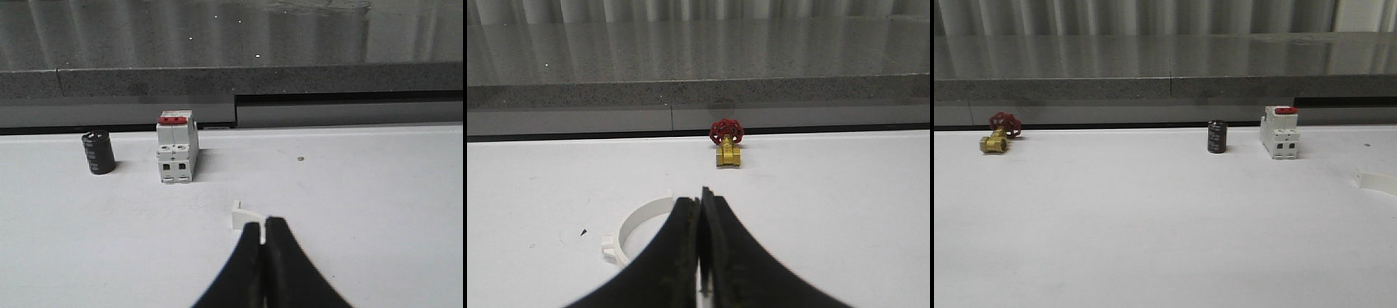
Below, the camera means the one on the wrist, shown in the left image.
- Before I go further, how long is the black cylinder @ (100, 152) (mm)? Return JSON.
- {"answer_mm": 54}
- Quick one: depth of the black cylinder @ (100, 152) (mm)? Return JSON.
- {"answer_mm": 475}
